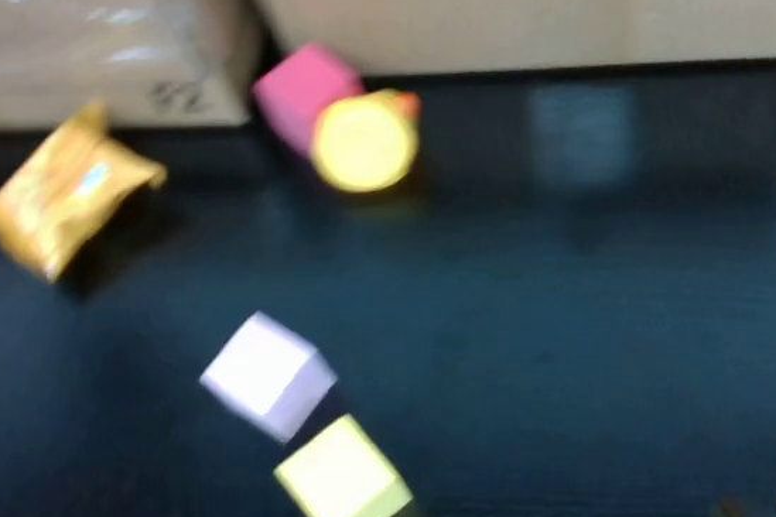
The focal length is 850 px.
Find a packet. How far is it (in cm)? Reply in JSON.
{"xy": [77, 180], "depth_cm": 43.5}
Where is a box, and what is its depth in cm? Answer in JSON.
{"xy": [393, 21], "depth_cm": 42.7}
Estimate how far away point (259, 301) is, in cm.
41.2
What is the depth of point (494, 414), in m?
0.370
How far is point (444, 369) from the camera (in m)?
0.383
